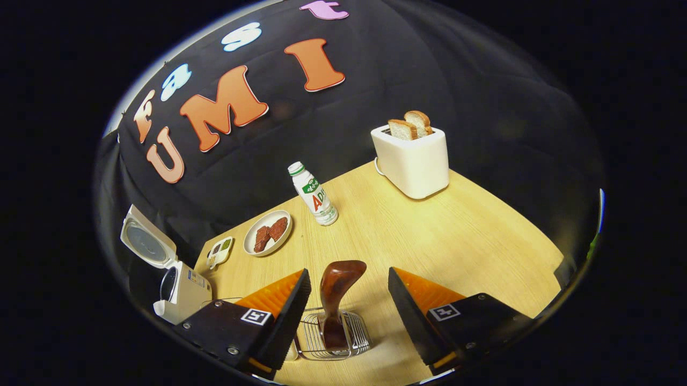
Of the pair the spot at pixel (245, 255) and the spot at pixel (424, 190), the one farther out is the spot at pixel (245, 255).
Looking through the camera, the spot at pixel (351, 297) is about 257 millimetres away.
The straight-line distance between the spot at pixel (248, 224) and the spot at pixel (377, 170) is 608 millimetres.
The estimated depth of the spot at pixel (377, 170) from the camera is 597 millimetres.
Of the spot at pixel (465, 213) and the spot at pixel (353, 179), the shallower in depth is the spot at pixel (465, 213).
